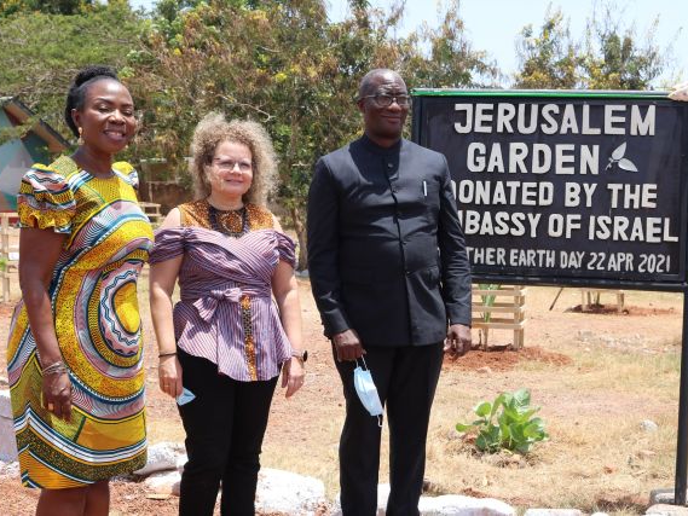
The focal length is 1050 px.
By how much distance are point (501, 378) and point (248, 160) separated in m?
5.85

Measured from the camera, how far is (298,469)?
5.96m

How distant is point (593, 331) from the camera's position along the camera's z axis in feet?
41.3

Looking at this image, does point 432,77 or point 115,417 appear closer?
point 115,417

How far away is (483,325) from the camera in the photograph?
10629 mm

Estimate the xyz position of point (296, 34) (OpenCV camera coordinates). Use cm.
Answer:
(-82, -389, 1827)

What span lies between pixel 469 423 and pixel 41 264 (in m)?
4.52

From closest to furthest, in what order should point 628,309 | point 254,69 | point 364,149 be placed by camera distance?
point 364,149, point 628,309, point 254,69

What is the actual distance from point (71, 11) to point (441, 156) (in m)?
38.0

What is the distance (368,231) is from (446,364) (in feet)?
19.9

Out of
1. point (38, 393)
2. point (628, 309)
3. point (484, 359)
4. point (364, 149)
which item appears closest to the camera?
point (38, 393)

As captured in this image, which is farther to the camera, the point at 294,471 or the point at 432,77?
the point at 432,77

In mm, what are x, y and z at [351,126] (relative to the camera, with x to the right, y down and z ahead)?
(123, -2244, 17878)

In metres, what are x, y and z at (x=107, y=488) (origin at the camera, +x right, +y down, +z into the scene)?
(-0.79, 0.77, 3.49)

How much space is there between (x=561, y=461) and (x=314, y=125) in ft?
39.4

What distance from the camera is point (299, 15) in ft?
60.3

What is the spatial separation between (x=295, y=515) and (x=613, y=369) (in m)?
5.59

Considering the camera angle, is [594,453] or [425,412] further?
[594,453]

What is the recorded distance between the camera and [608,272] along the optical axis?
5115 mm

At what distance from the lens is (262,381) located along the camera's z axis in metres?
3.85

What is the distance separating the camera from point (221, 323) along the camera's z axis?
3.84 meters

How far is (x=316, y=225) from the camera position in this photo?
13.2 feet

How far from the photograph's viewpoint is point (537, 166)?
16.8 feet
